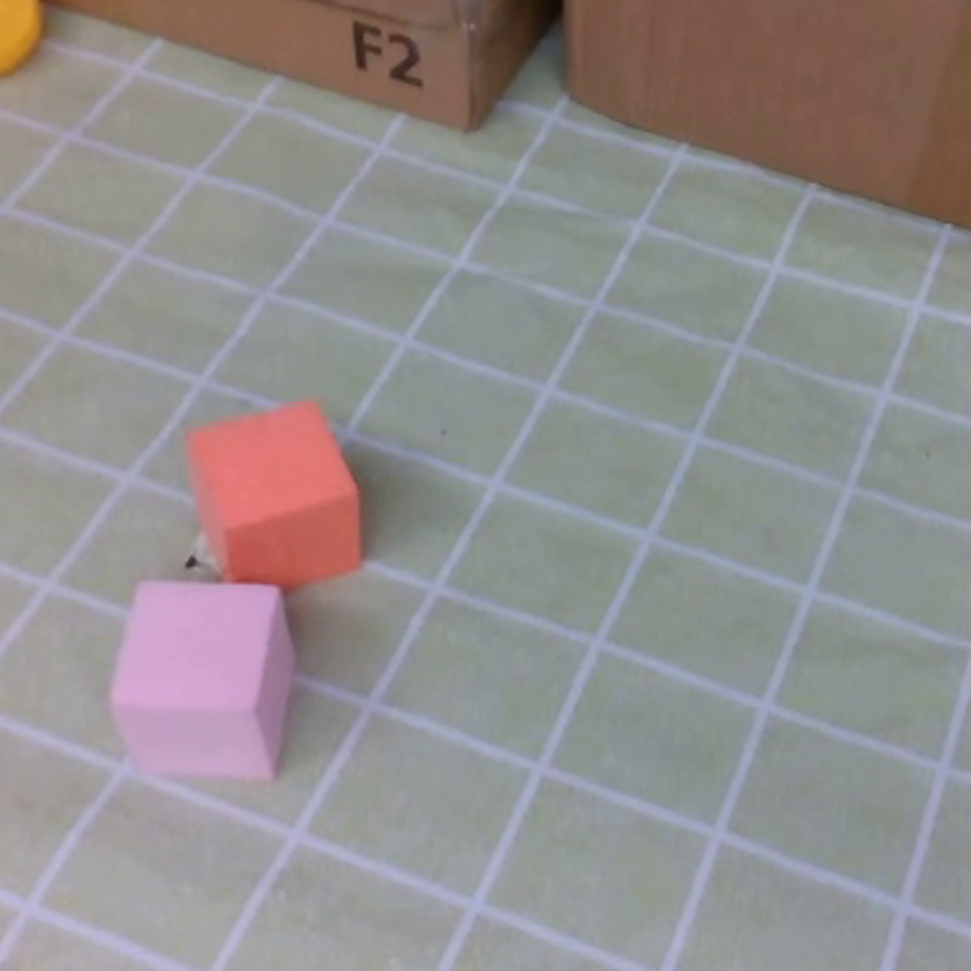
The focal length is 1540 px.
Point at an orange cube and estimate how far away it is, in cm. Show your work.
Pixel: (275, 491)
Opposite edges: (255, 412), (300, 586)
Span in pixels = √((300 − 255)² + (586 − 412)²) = 180 px
Actual span ≈ 5.0 cm
Distance = focal length × actual span ÷ span in pixels = 1540 × 5.0 ÷ 180 = 42.8 cm
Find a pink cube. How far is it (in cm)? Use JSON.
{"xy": [207, 677], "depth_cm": 37.2}
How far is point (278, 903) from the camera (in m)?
0.376
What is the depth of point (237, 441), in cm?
41.2
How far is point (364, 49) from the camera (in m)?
0.536
